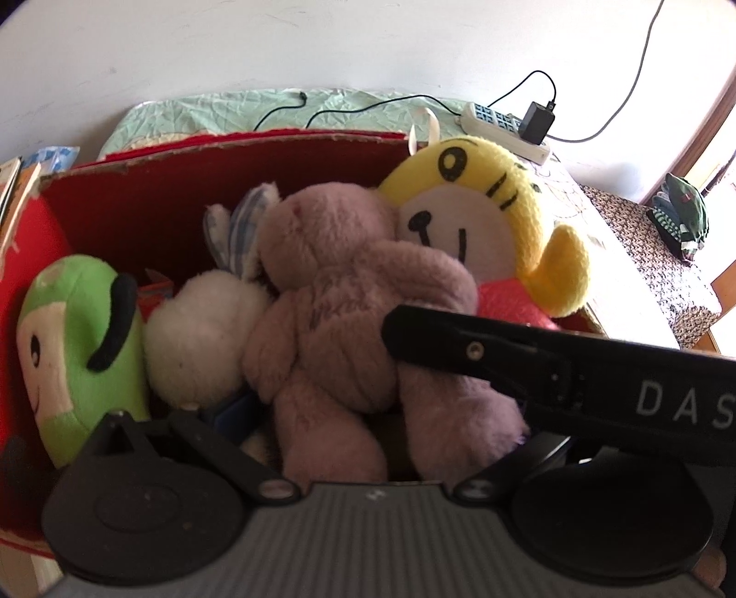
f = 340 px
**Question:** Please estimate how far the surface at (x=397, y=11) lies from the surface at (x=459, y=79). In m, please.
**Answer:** 0.194 m.

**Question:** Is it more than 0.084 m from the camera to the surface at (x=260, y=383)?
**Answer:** Yes.

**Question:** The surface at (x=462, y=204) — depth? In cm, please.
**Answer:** 14.7 cm.

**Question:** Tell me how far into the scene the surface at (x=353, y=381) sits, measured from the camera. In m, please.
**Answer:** 0.111 m.

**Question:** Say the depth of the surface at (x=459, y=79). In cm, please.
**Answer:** 53.9 cm.

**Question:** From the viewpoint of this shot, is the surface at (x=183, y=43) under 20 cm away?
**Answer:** No.

